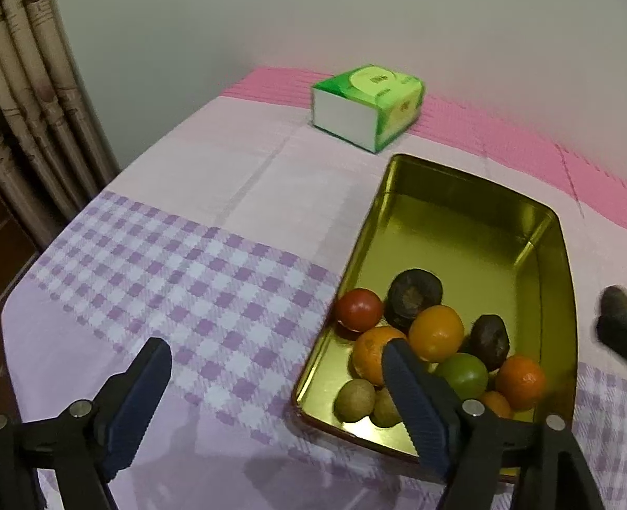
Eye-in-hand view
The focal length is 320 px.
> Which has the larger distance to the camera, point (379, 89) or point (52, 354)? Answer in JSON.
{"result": "point (379, 89)"}
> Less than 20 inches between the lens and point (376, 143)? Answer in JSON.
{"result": true}
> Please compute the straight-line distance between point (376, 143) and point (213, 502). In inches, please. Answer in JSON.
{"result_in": 14.5}
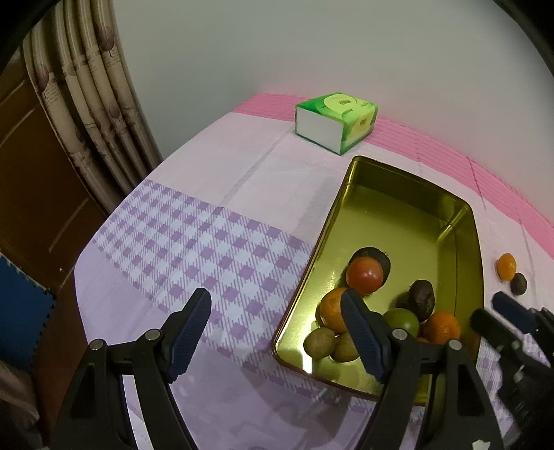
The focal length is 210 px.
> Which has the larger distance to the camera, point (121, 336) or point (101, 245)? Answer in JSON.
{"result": "point (101, 245)"}
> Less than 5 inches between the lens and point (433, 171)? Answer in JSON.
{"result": false}
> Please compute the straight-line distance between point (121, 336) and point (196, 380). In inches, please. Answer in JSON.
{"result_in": 3.8}
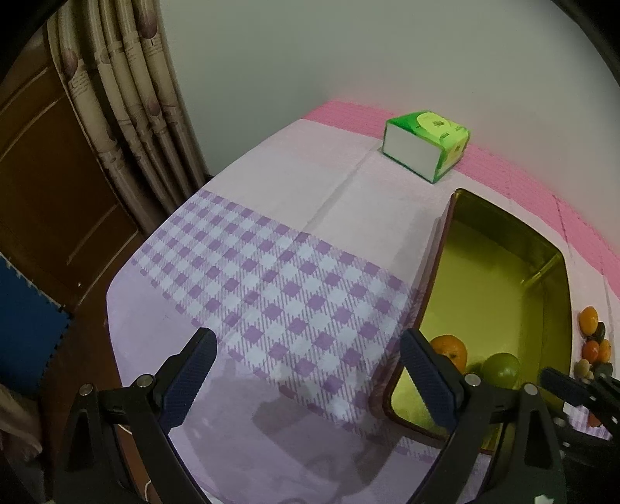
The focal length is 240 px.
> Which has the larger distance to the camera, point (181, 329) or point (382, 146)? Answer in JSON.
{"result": "point (382, 146)"}
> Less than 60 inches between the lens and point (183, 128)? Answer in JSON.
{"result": true}
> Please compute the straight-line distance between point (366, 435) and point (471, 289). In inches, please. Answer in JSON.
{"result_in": 6.7}
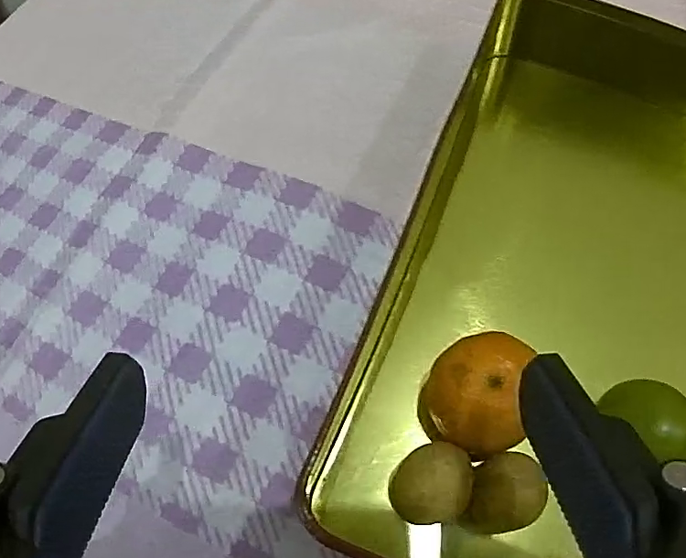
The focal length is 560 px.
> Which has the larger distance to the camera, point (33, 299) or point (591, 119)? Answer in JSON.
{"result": "point (591, 119)"}
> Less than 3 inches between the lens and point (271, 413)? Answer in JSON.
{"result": false}
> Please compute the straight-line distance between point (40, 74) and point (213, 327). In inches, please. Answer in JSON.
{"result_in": 7.5}
